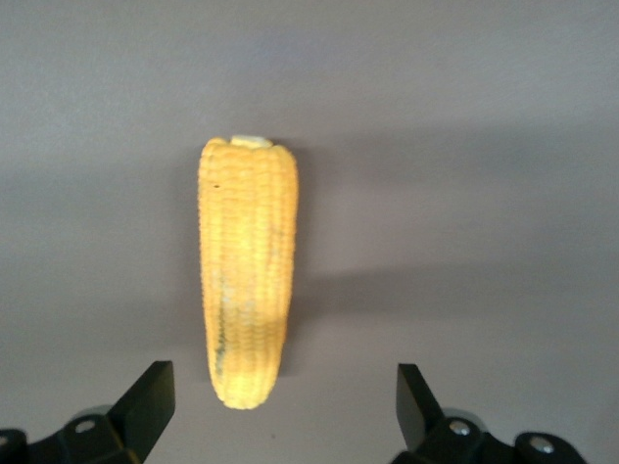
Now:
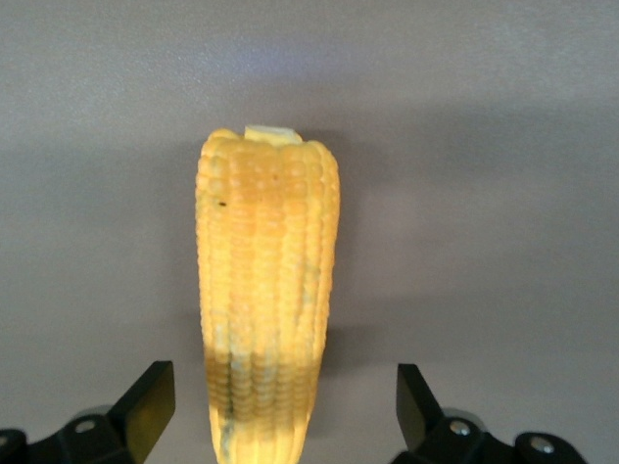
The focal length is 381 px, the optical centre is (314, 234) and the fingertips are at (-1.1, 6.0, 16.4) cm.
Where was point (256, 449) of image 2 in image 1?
[240, 380]
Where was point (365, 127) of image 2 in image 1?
[321, 137]
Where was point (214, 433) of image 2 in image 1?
[211, 357]
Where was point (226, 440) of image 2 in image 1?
[220, 360]
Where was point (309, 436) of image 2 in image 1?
[281, 374]
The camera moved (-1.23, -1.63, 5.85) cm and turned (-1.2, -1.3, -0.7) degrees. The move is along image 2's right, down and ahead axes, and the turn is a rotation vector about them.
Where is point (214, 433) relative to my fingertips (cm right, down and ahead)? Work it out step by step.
Same point in image 1: (211, 357)
Lens distortion: small
Without the rotation = (211, 357) rotated by (1.2, 1.3, 0.7) degrees = (219, 346)
Disparity in y = 346 - 433 = -87 px
Pixels from centre = 346 - 234 = 112 px
Depth = (focal length * move down - pixels from centre * move ahead) / disparity = (381 * (-1.63) - 112 * 5.85) / (-87) = (-621.03 - 655.2) / (-87) = -1276.23 / (-87) = 14.7 cm
Right of the camera = (x - centre x) * depth / focal length = (214 - 314) * 14.7 / 381 = -3.9 cm
Down from the camera = (y - centre y) * depth / focal length = (433 - 234) * 14.7 / 381 = 7.7 cm
From the fingertips = (right, down, depth) - fingertips = (-3.9, 7.7, 14.7) - (-1.1, 6.0, 16.4) = (-2.8, 1.7, -1.7) cm
Between the fingers? maybe
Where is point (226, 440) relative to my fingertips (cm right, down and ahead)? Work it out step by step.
Same point in image 1: (220, 360)
Lens distortion: small
Without the rotation = (220, 360) rotated by (1.2, 1.3, 0.7) degrees = (228, 349)
Disparity in y = 349 - 440 = -91 px
Pixels from centre = 349 - 234 = 115 px
Depth = (focal length * move down - pixels from centre * move ahead) / disparity = (381 * (-1.63) - 115 * 5.85) / (-91) = (-621.03 - 672.75) / (-91) = -1293.78 / (-91) = 14.2 cm
Right of the camera = (x - centre x) * depth / focal length = (226 - 314) * 14.2 / 381 = -3.3 cm
Down from the camera = (y - centre y) * depth / focal length = (440 - 234) * 14.2 / 381 = 7.7 cm
From the fingertips = (right, down, depth) - fingertips = (-3.3, 7.7, 14.2) - (-1.1, 6.0, 16.4) = (-2.2, 1.7, -2.2) cm
Between the fingers? maybe
